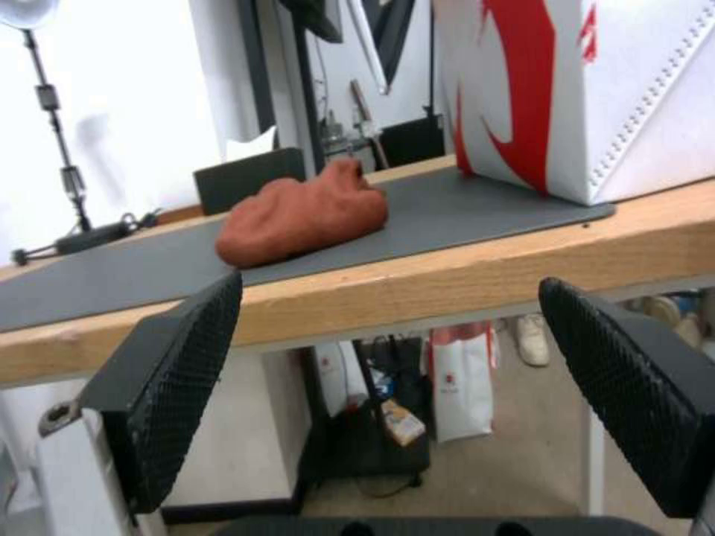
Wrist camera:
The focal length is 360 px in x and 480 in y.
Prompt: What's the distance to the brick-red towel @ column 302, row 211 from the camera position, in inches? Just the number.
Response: 11.1

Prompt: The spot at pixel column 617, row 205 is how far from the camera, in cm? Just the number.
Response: 22.3

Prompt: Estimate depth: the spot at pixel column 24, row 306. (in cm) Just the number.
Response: 35.4

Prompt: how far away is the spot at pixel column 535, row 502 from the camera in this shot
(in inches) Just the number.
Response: 40.2

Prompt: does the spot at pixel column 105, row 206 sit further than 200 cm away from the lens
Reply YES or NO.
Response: NO

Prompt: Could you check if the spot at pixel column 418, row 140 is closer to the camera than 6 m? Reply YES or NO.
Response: YES

